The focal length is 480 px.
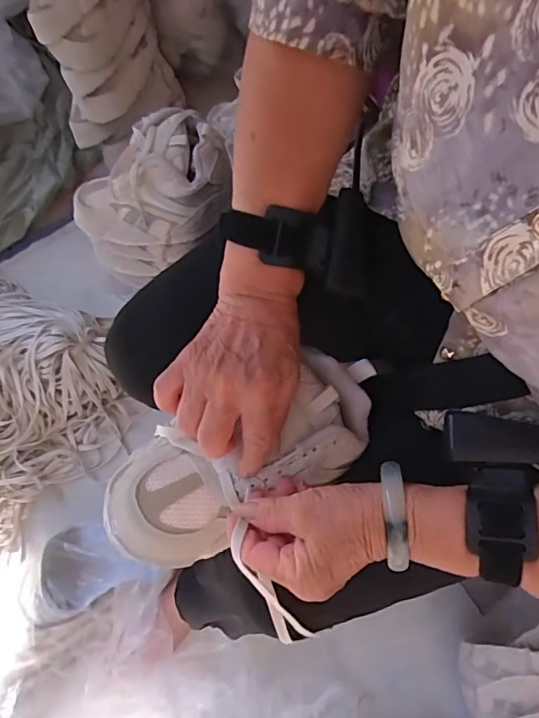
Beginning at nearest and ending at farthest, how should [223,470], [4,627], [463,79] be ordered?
[463,79]
[223,470]
[4,627]

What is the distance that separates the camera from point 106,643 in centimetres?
64.3

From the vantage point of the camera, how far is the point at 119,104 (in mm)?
770

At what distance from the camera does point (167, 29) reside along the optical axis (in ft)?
2.814

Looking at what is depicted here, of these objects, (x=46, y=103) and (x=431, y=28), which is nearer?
(x=431, y=28)

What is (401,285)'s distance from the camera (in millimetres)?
323

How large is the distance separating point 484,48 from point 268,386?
0.204 meters

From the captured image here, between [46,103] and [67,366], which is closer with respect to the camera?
[67,366]

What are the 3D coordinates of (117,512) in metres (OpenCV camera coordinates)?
(-0.111, 0.112, 0.350)

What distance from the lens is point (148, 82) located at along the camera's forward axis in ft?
2.638

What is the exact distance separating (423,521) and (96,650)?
56.5cm

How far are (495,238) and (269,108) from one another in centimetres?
16.0

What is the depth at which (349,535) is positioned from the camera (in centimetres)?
28.1

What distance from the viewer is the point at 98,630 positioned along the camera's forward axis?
64.6 cm

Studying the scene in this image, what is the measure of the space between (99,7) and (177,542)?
746mm

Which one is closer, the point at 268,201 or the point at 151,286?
the point at 268,201

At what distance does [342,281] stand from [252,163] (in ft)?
0.318

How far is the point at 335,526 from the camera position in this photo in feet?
0.926

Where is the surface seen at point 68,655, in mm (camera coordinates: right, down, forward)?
(-258, 383, 614)

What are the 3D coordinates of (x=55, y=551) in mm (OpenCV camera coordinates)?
(-306, 277, 688)

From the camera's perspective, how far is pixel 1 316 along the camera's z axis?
0.785m

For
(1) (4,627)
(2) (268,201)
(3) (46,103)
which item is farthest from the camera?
(3) (46,103)

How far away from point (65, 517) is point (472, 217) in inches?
30.55
